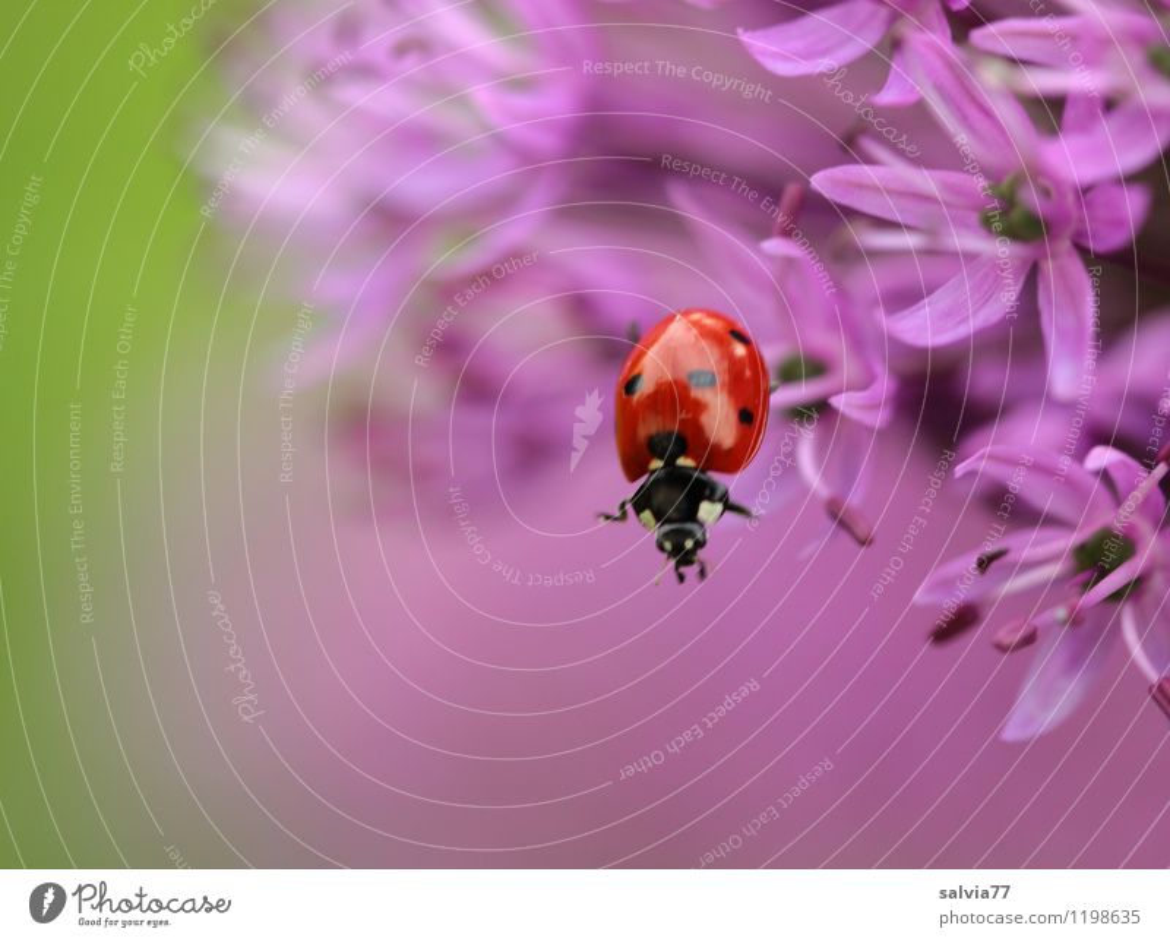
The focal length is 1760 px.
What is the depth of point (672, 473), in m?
0.06
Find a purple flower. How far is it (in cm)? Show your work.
Location: (1005, 211)
Edges: (908, 41), (1093, 290)
Size in the image = sqrt((1093 - 908)^2 + (290 - 41)^2) = 310 px
True size ≈ 1.1 cm
Depth = focal length * true size / size in the image = 1760 * 1.1 / 310 = 6.2 cm
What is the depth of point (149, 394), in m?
0.06
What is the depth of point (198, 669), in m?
0.06
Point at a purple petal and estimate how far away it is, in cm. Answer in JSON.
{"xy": [906, 195], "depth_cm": 6.1}
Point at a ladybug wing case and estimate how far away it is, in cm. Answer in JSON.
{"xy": [692, 397], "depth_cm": 5.7}
